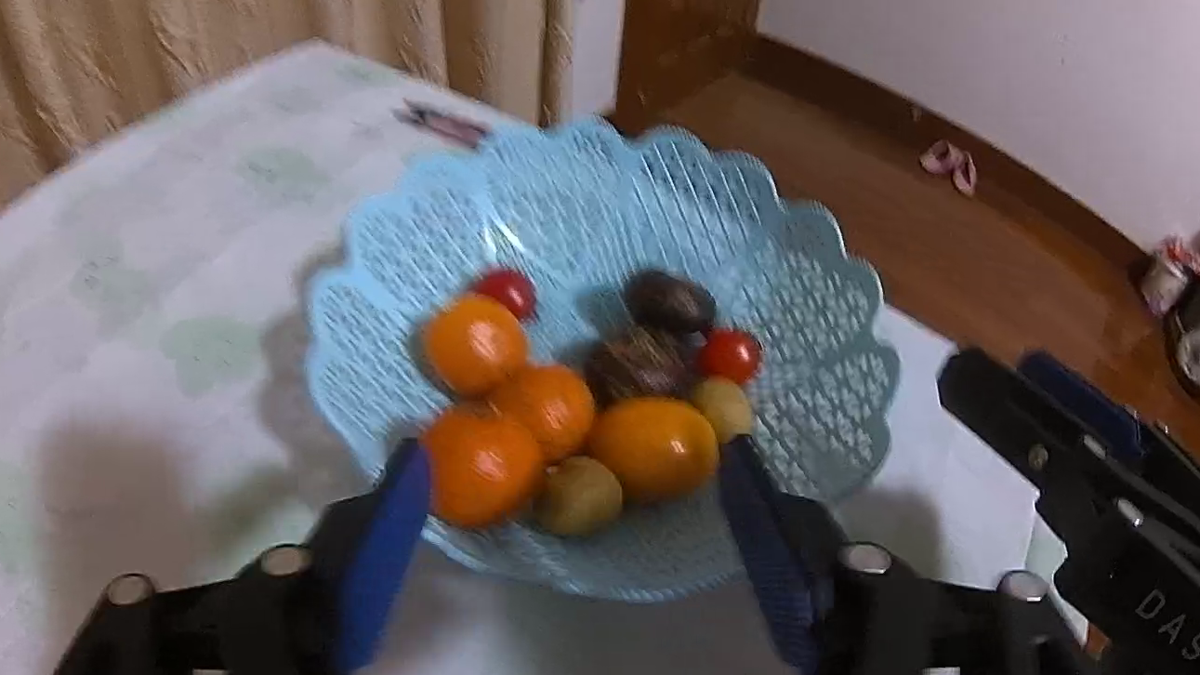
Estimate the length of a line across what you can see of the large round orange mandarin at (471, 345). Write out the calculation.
True span ≈ 3.7 cm
Edges: (435, 373), (512, 315)
Apparent span = √((512 - 435)² + (373 - 315)²) = 96 px
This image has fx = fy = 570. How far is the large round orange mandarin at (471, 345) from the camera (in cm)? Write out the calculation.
Depth = focal length × true span / apparent span = 570 × 3.7 / 96 = 22.0 cm
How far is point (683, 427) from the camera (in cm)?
18.7
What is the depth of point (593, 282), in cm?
27.6
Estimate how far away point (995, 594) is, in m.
0.061
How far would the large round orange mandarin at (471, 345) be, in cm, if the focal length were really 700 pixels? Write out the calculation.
Depth = focal length × true span / apparent span = 700 × 3.7 / 96 = 27.0 cm
